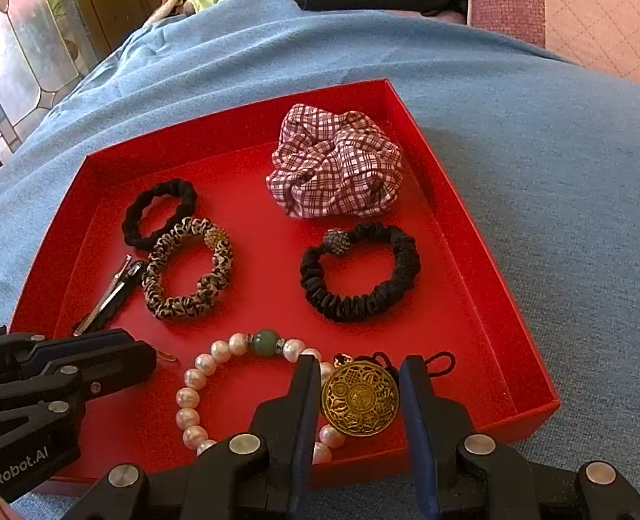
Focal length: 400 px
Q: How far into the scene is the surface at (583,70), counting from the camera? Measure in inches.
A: About 12.4 in
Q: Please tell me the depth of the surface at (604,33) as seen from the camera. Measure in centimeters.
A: About 30.9 cm
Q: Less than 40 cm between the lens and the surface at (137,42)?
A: No
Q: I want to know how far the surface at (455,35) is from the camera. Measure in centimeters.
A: About 37.1 cm
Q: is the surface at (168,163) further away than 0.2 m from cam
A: Yes
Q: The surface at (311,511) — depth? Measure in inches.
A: About 5.0 in
